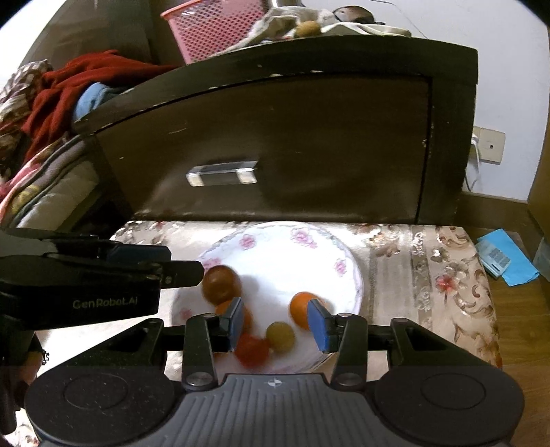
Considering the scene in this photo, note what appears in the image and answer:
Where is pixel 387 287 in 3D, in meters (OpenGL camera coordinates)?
(0.106, -0.044, -0.226)

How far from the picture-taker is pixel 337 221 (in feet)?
0.97

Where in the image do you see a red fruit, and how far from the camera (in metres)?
[252, 350], 0.179 metres

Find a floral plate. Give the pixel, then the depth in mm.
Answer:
[347,272], 219 mm

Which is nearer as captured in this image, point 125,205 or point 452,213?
point 452,213

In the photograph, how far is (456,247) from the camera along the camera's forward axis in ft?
0.76

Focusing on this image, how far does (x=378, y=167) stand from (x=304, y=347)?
0.599 feet

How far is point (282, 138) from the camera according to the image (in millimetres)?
243

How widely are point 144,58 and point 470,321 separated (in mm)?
737

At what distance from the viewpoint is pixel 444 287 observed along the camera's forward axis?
0.20 metres

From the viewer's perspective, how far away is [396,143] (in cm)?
20.9

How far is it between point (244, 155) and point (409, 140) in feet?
0.57

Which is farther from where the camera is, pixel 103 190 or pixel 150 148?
pixel 103 190

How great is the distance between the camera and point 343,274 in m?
0.22

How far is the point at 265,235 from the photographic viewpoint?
0.932 ft

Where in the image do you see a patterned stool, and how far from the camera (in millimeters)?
(447, 275), 213 millimeters

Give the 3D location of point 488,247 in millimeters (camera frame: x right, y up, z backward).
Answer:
(583, -14, -521)

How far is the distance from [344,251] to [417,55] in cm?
19.1

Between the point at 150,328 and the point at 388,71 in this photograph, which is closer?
the point at 150,328

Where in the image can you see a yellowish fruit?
(281, 336)

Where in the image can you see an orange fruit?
[303,309]

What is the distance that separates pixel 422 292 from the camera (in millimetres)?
210
